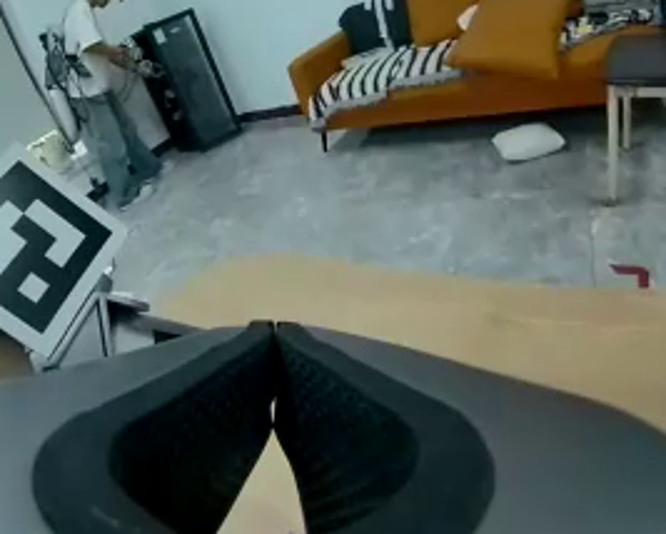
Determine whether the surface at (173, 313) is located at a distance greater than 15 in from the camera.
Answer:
yes
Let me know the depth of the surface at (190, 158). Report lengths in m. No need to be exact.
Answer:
2.63 m
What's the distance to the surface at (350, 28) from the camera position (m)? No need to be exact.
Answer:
1.84 m
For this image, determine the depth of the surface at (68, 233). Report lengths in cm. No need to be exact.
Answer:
13 cm
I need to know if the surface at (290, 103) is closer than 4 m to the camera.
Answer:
yes
